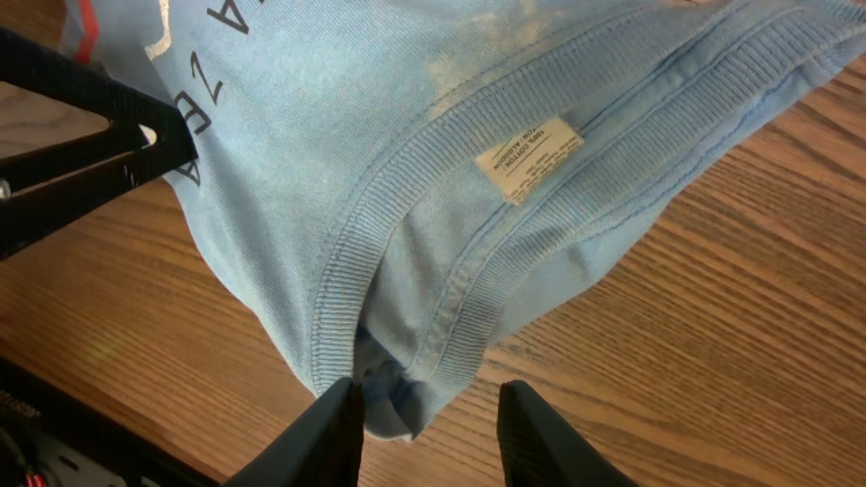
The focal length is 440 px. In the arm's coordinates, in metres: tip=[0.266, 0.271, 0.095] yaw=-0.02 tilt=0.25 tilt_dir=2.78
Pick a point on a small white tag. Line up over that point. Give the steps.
Small white tag: pixel (518, 163)
Spot straight below the gripper: (472, 282)
Offset right in the image: about 0.013 m
Offset up in the image: about 0.042 m
Image right, in the arm's axes = (cos(yaw), sin(yaw)) = (cos(-0.02), sin(-0.02)) = (1.000, -0.020)
Image up, in the arm's axes = (-sin(yaw), cos(yaw)) = (0.020, 1.000)
Move = offset right * image right + offset up * image up = 0.013 * (1.000, -0.020) + 0.042 * (0.020, 1.000) = (0.014, 0.042) m
Target = tip + move = (0.266, 0.271) + (0.014, 0.042) = (0.280, 0.313) m
Length of the move = sqrt(0.014^2 + 0.042^2) = 0.044 m
Lined up before moving (within 0.02 m)? 0.044 >= 0.02, so no
